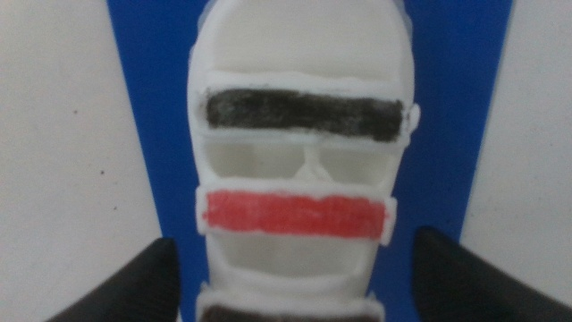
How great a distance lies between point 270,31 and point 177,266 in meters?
0.070

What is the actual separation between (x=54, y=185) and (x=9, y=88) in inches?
1.24

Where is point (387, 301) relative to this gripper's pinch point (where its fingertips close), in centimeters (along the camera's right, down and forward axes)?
(3.4, 2.6, 4.0)

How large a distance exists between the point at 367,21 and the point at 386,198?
0.039 meters

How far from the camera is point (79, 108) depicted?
0.372 feet

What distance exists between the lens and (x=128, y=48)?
0.361ft

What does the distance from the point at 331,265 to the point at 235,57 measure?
0.050 m

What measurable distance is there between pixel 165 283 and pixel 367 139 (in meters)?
0.062

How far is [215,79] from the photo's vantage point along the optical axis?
84 millimetres

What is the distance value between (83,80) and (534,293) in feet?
0.389

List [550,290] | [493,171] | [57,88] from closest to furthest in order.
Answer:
[57,88] → [493,171] → [550,290]

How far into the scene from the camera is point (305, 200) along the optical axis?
84 mm

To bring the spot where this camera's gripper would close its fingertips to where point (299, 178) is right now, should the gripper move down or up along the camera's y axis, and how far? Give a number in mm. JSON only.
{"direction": "up", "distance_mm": 25}

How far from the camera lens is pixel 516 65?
115 millimetres

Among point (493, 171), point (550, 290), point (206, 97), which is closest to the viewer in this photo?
point (206, 97)

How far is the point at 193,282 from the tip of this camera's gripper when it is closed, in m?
0.053

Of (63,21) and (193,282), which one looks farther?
(193,282)

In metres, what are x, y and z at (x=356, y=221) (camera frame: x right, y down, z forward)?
(0.014, 0.012, 0.086)

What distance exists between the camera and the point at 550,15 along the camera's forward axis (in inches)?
4.20

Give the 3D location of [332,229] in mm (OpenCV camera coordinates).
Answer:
(9, 14, 85)

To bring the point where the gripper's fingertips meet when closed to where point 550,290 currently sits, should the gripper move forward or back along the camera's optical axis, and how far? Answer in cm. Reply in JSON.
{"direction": "forward", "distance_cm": 3.6}

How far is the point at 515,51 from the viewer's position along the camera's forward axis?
0.371 ft

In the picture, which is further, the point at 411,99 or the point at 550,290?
the point at 550,290

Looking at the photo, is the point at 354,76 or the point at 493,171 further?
the point at 493,171

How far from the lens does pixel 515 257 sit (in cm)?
14.6

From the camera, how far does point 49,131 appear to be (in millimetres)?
116

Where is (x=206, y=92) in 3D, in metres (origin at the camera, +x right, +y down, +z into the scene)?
(-0.017, -0.015, 0.084)
